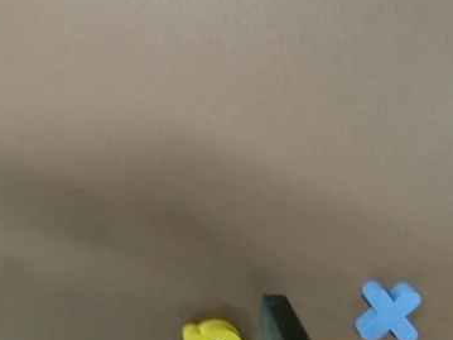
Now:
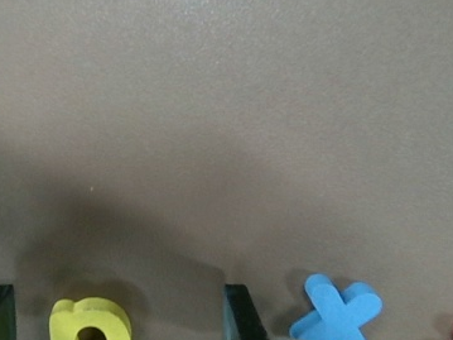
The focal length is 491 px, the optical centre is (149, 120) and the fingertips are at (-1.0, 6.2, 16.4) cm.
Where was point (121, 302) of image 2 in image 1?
[232, 320]
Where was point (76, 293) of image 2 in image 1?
[198, 317]
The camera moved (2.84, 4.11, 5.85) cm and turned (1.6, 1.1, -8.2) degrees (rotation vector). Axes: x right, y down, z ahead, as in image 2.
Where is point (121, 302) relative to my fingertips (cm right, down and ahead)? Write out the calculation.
In image 1: (232, 320)
Lens distortion: small
Corrected for the turn = (232, 320) rotated by (-1.6, -1.1, 8.2) degrees = (193, 345)
Shift in x = 193 - 121 = 72 px
Pixels from centre = 193 - 149 = 44 px
Depth = (focal length · move right - pixels from centre · move ahead) / shift = (491 · 2.84 - 44 · 5.85) / 72 = (1394.44 - 257.4) / 72 = 1137.04 / 72 = 15.8 cm
Right of the camera = (x - centre x) · depth / focal length = (121 - 149) · 15.8 / 491 = -0.9 cm
Down from the camera = (y - centre y) · depth / focal length = (302 - 120) · 15.8 / 491 = 5.9 cm
Offset = (right, down, depth) - fingertips = (-0.9, 5.9, 15.8) - (-1.0, 6.2, 16.4) = (0.1, -0.3, -0.6) cm
Between the fingers? yes
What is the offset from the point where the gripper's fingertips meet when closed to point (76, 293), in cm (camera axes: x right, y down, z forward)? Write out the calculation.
In image 1: (198, 317)
Lens distortion: small
Corrected for the turn = (198, 317) rotated by (-1.6, -1.1, 8.2) degrees = (159, 337)
Shift in x = 159 - 76 = 83 px
Pixels from centre = 159 - 149 = 10 px
Depth = (focal length · move right - pixels from centre · move ahead) / shift = (491 · 2.84 - 10 · 5.85) / 83 = (1394.44 - 58.5) / 83 = 1335.94 / 83 = 16.1 cm
Right of the camera = (x - centre x) · depth / focal length = (76 - 149) · 16.1 / 491 = -2.4 cm
Down from the camera = (y - centre y) · depth / focal length = (293 - 120) · 16.1 / 491 = 5.7 cm
Offset = (right, down, depth) - fingertips = (-2.4, 5.7, 16.1) - (-1.0, 6.2, 16.4) = (-1.4, -0.5, -0.3) cm
Between the fingers? yes
